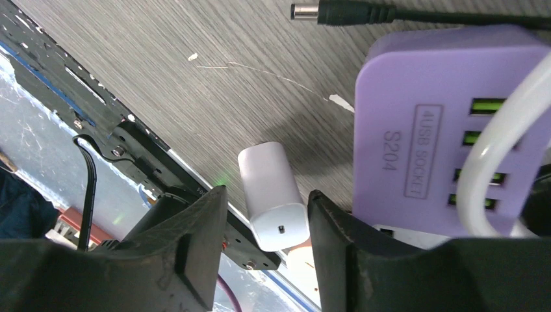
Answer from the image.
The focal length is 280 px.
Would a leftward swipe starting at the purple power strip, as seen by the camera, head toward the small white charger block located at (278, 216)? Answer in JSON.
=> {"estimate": "yes"}
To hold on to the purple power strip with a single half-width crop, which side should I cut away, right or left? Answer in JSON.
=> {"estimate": "left"}
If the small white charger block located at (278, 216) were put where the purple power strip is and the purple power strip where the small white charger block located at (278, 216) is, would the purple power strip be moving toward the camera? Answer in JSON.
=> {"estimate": "no"}
